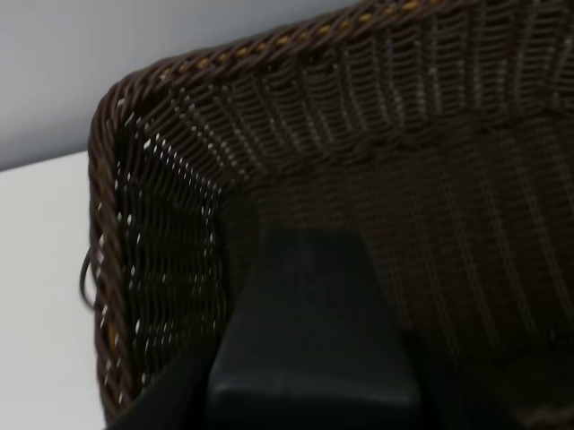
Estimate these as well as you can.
From this vantage point, how far off is the point at (446, 115) (cm)? -> I'd say 31.2 cm.
I want to know how far the point at (306, 293) is from the camera. Report lengths in cm. -> Maybe 11.8 cm.
what is distance of the point at (472, 27) to the camera
Report lengths in cm. -> It's about 26.3 cm away.
The point at (559, 119) to the point at (44, 401), how far (cm)? -> approx 34.5 cm
The point at (44, 401): less than 70 cm from camera? (yes/no) -> Yes.
